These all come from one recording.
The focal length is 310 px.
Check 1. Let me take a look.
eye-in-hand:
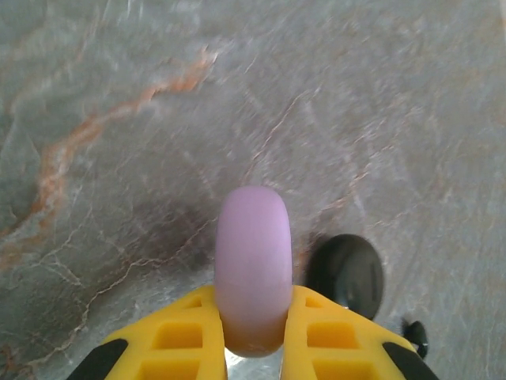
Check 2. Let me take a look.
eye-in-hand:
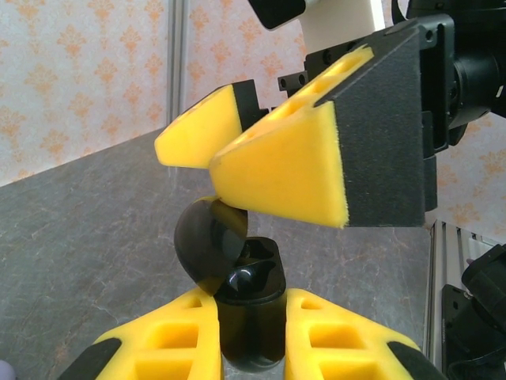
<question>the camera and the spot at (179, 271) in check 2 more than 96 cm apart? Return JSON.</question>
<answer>{"answer": false}</answer>
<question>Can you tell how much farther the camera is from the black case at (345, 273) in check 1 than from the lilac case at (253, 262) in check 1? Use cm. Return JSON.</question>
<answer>{"answer_cm": 7.8}</answer>
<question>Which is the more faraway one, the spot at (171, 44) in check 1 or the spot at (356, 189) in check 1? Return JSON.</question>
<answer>{"answer": "spot at (356, 189) in check 1"}</answer>
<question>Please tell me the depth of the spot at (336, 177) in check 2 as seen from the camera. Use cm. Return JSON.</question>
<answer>{"answer_cm": 8.1}</answer>
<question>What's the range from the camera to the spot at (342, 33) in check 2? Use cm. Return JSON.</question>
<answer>{"answer_cm": 14.8}</answer>
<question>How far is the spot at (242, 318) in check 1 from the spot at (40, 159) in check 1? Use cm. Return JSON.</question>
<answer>{"answer_cm": 7.4}</answer>
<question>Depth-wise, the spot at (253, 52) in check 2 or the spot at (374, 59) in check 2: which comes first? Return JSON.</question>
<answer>{"answer": "spot at (374, 59) in check 2"}</answer>
